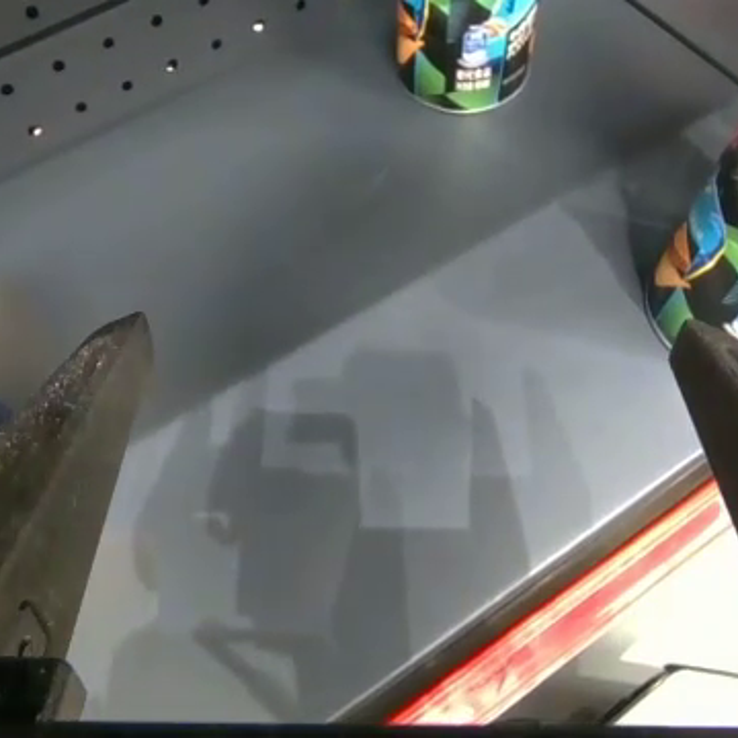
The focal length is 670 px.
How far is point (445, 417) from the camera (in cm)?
25.4
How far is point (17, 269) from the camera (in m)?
0.289
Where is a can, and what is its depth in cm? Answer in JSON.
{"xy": [466, 44], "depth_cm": 28.6}
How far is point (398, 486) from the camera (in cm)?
24.2
